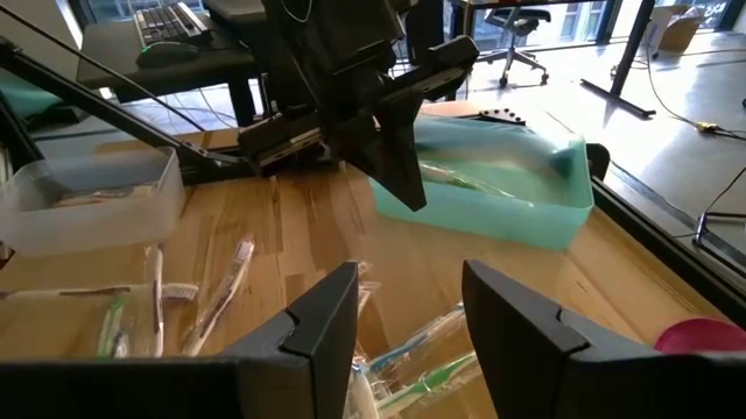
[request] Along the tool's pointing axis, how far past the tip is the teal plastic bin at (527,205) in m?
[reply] 0.282 meters
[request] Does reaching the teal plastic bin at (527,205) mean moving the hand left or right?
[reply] Right
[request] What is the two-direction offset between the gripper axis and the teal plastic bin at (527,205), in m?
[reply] Right by 0.144 meters / down by 0.083 meters
